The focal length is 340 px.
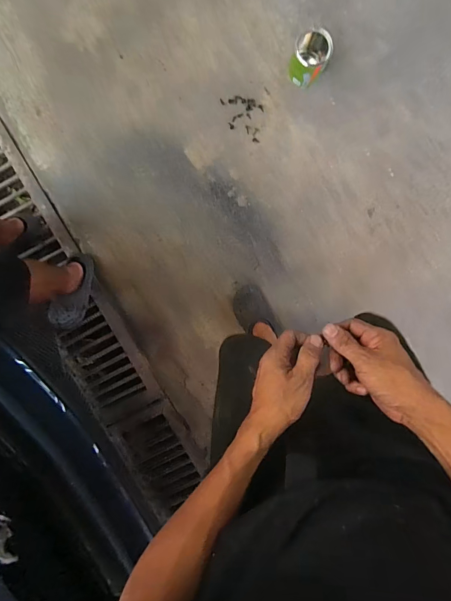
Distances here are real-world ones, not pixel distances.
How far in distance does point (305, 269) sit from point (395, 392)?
0.903m

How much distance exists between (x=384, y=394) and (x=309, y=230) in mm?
918

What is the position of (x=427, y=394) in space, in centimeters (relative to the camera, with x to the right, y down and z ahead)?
(21.3, 9.9, 35.8)

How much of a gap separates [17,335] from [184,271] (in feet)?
1.962

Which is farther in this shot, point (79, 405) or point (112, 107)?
point (79, 405)

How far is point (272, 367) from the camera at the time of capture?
0.414m

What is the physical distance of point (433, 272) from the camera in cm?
121.4

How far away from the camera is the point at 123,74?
3.824ft

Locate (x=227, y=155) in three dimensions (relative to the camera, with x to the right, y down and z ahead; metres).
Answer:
(0.008, -0.507, 1.181)

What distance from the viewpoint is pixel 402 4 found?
3.626 ft

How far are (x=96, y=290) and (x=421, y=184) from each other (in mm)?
1242

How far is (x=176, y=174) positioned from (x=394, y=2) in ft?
2.957

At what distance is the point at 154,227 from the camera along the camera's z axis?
4.033ft

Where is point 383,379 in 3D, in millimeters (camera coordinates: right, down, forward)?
(178, 89, 383)

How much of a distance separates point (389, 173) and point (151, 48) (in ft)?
3.005

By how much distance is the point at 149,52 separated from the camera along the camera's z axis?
1148 mm

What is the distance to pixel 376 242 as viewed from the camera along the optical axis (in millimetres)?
1206

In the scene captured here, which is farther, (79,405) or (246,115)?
(79,405)

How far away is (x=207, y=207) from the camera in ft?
3.947

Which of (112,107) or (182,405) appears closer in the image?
(112,107)

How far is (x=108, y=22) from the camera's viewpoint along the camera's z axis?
1.138 m
